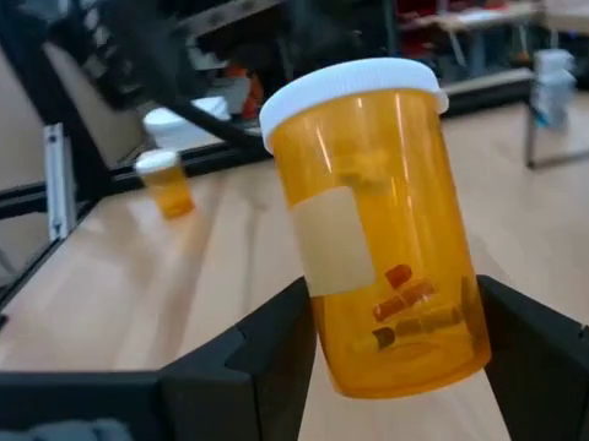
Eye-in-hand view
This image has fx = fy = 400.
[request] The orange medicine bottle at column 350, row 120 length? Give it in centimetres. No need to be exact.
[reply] 7 centimetres.
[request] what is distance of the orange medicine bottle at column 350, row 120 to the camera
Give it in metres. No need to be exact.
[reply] 0.08 metres.
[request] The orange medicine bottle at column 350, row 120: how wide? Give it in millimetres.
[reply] 37 millimetres.
